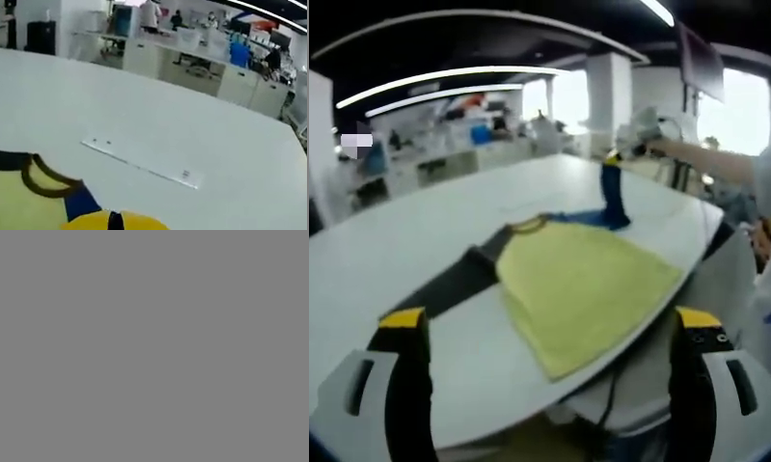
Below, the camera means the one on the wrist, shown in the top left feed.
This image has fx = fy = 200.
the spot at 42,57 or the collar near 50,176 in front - The collar near 50,176.
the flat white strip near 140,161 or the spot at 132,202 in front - The spot at 132,202.
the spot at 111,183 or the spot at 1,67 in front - The spot at 111,183.
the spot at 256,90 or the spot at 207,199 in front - The spot at 207,199.
